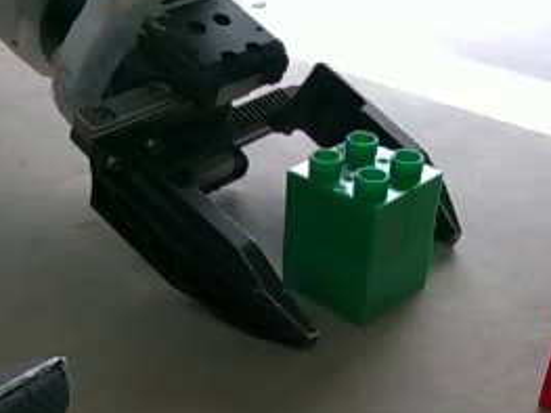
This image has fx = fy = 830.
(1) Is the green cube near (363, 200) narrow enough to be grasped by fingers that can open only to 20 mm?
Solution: no
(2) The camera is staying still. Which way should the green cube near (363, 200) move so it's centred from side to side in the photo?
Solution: left
